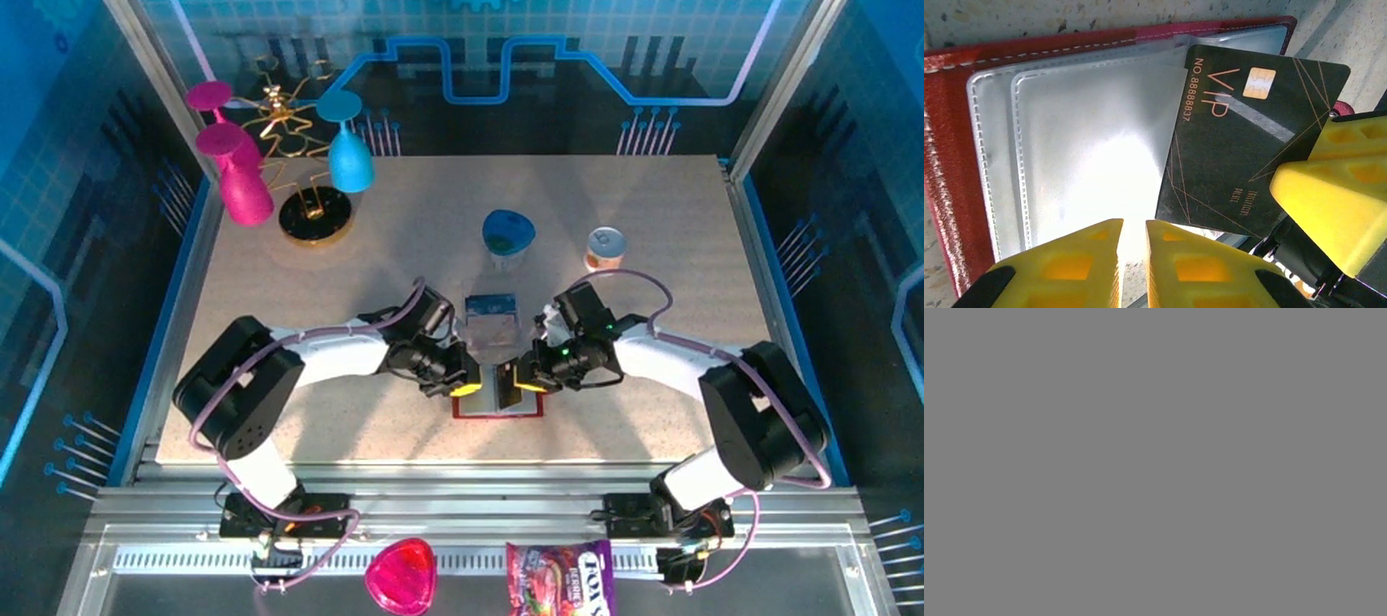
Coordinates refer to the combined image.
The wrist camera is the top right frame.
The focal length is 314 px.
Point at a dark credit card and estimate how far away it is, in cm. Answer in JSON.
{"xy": [1243, 146], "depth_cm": 11.7}
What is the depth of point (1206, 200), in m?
0.13
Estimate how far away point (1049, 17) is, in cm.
7.4
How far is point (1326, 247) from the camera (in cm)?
11.0
